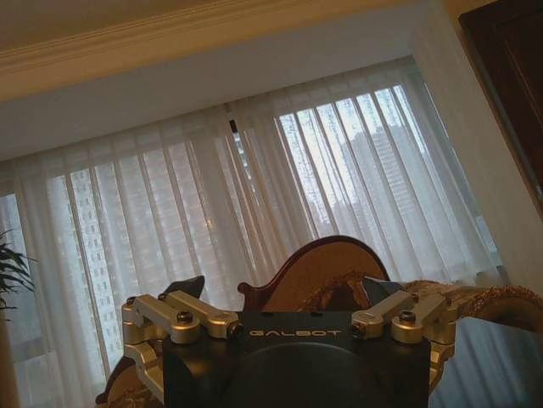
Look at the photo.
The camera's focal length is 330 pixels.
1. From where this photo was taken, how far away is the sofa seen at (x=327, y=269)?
Depth: 179.4 centimetres.
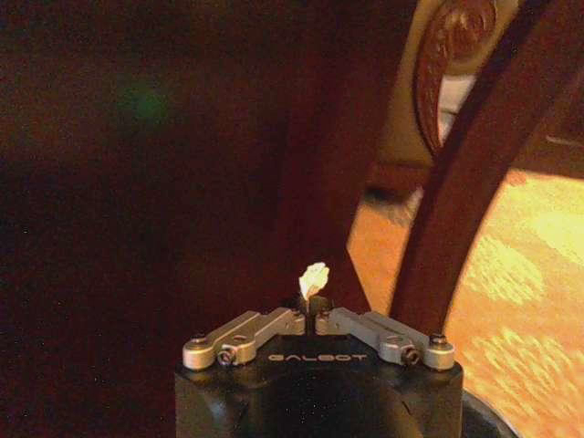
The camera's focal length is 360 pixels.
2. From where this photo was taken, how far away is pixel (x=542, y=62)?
Depth: 30.2 centimetres.
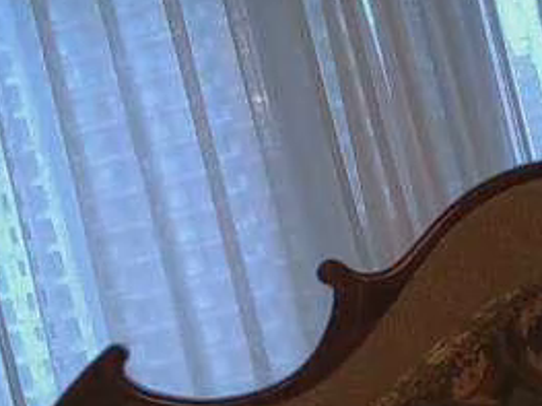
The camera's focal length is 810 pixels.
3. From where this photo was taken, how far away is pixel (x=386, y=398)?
Depth: 158.5 centimetres.
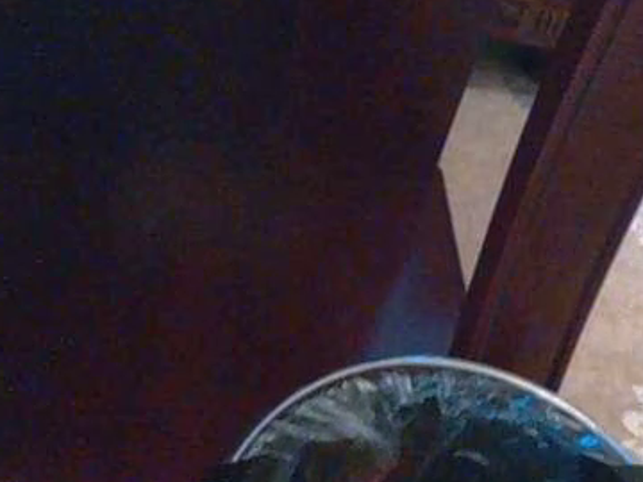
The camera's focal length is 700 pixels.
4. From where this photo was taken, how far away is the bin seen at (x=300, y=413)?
Depth: 32.5 centimetres.
